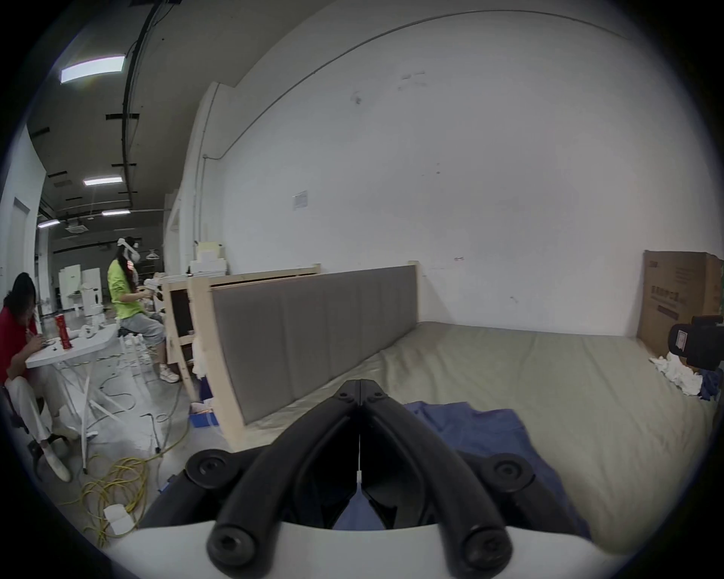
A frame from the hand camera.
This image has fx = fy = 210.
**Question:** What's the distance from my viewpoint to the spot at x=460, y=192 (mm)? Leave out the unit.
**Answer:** 1103

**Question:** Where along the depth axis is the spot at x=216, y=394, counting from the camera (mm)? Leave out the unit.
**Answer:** 373

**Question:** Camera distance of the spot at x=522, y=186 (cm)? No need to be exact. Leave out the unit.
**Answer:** 88

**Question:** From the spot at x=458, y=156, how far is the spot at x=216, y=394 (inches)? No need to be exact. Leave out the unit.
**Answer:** 61

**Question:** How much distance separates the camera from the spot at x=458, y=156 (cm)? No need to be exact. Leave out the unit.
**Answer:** 106

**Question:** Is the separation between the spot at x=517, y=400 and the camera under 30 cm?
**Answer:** No

